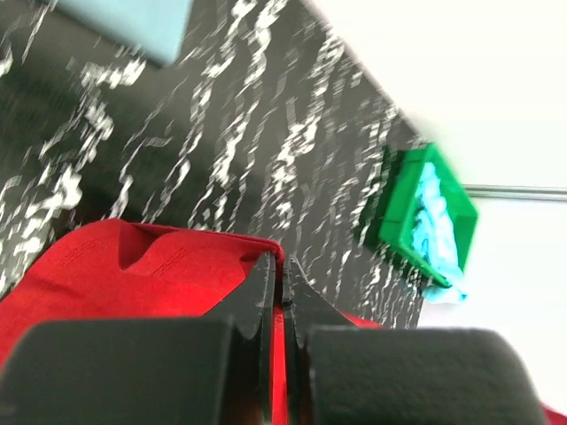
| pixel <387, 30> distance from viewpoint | 55.2 cm |
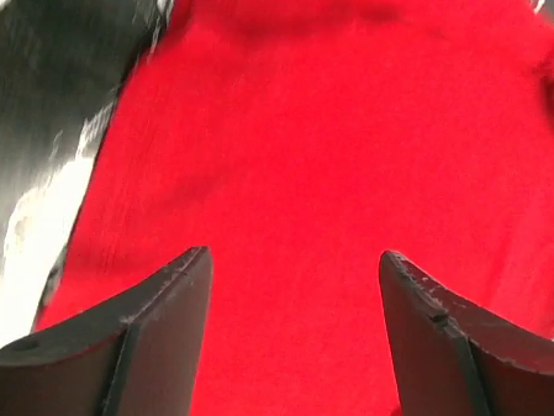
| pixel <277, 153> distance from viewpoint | 31.3 cm |
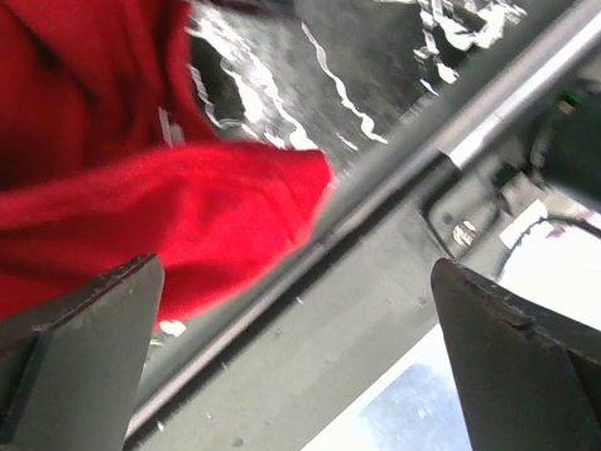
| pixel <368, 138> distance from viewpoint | 24.8 cm |
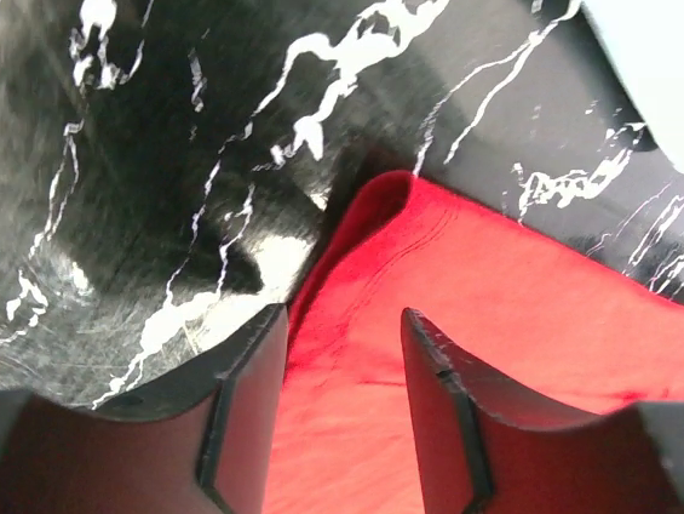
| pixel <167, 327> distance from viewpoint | 14.5 cm |
